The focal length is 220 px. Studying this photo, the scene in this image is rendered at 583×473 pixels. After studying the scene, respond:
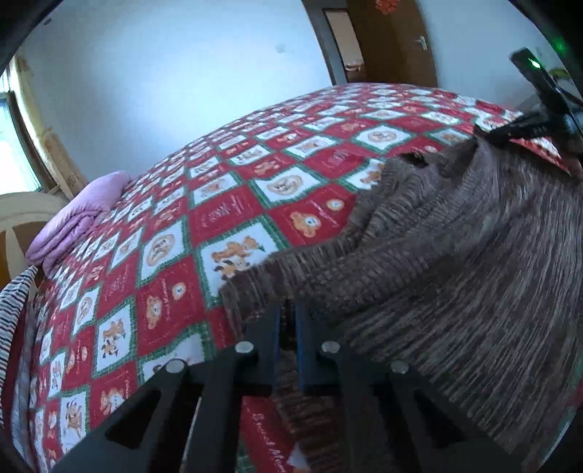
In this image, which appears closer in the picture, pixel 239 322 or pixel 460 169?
pixel 239 322

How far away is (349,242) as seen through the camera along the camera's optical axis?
17.2cm

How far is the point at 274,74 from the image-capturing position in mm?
1568

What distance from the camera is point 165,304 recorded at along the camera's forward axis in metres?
0.193

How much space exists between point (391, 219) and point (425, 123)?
12.27 inches

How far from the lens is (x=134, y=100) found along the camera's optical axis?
1.173m

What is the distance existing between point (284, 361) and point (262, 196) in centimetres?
21.3

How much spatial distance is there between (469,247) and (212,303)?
0.677ft

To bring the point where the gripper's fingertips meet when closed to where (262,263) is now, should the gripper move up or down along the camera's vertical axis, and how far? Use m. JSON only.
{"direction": "up", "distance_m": 0.022}

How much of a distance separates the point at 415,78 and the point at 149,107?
258.9 cm

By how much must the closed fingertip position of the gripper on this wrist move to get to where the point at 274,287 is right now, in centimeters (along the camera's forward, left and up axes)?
(2.4, 0.7, 0.6)

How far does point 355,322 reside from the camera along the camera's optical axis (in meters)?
0.123

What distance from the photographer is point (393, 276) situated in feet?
0.422

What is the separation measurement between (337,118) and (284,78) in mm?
1717

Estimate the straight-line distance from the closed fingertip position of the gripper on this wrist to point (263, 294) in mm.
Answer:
27

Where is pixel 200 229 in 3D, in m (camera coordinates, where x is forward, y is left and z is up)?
(0.266, 0.105, 0.023)

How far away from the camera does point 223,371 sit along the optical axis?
2.42 inches

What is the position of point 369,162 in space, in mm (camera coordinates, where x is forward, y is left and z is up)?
(269, -114, 115)

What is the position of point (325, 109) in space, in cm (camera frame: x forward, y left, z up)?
(56.2, -12.3, 41.0)

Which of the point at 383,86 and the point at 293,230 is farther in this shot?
the point at 383,86

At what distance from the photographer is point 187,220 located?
0.968 ft

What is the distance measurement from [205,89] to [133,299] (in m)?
1.874

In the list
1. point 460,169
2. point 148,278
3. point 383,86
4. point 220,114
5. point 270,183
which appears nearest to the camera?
point 460,169

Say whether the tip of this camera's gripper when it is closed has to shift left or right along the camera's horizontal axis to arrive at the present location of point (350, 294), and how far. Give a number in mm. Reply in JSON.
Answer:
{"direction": "right", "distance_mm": 41}

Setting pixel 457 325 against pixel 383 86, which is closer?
pixel 457 325

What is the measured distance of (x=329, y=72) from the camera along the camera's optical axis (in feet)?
5.690

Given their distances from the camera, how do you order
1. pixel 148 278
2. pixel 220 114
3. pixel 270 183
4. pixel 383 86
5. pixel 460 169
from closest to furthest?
pixel 460 169, pixel 148 278, pixel 270 183, pixel 383 86, pixel 220 114
